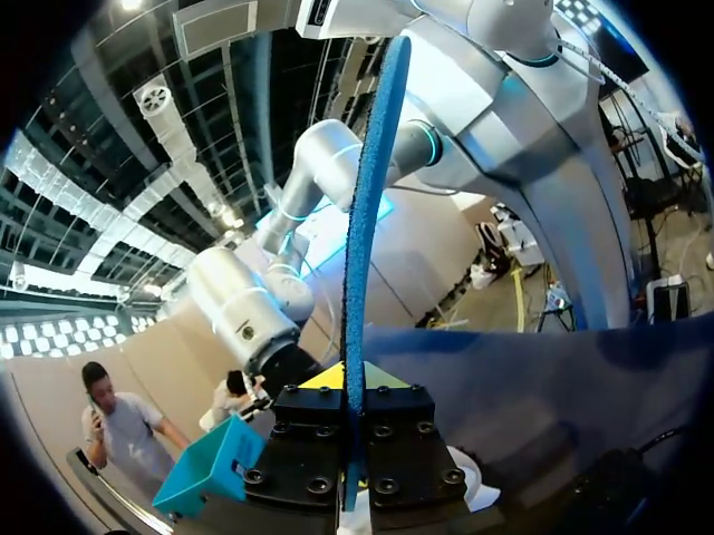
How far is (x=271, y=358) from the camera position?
0.824 feet

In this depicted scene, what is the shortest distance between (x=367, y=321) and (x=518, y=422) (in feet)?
6.922

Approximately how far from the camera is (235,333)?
0.247 meters

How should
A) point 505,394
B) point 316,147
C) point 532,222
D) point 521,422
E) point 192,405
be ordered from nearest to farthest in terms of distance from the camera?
point 521,422 < point 505,394 < point 316,147 < point 532,222 < point 192,405

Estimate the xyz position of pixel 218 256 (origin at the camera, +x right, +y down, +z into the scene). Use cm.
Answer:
(-19.8, -2.3, 30.0)

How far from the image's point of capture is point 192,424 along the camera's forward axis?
5.245 ft

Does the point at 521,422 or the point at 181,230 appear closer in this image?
the point at 521,422

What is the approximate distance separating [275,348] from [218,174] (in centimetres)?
604.9

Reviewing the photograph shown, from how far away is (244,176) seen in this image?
5.450 meters

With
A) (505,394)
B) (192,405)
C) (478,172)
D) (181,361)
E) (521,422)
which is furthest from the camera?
(181,361)

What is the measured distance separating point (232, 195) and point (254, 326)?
6768mm

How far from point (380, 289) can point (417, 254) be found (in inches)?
22.41

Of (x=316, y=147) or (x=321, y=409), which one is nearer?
(x=321, y=409)

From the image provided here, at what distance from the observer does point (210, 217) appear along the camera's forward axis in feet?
17.583

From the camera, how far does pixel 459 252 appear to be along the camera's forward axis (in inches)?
105.31

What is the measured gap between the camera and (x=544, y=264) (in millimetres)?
1628

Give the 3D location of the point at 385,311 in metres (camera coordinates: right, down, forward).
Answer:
(0.303, 0.387, 2.344)

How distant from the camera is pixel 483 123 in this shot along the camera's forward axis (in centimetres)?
30.7

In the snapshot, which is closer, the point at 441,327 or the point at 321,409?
the point at 321,409

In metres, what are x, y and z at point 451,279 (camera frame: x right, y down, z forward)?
(1.113, 0.070, 2.583)

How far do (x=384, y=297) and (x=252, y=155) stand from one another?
4.999 metres

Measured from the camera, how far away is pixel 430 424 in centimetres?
6.7

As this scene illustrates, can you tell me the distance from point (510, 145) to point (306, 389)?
0.449m
